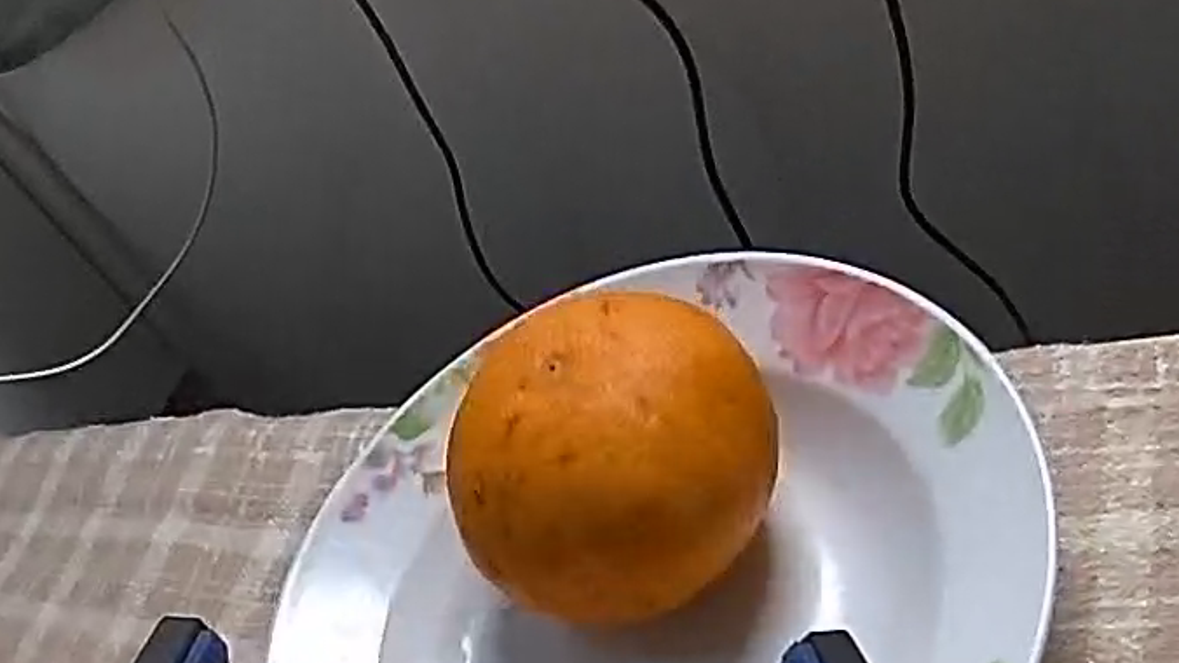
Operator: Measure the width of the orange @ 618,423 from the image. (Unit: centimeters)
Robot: 6.7 cm
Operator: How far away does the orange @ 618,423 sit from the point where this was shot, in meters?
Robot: 0.201 m
